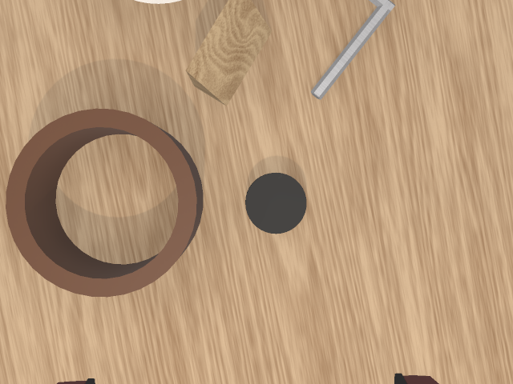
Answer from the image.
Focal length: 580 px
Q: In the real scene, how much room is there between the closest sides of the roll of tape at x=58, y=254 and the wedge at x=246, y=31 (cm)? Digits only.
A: 3
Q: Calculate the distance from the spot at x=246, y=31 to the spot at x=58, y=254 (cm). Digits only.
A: 16
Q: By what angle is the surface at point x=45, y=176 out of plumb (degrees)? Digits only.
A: 0
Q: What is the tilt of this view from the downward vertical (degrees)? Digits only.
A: 2
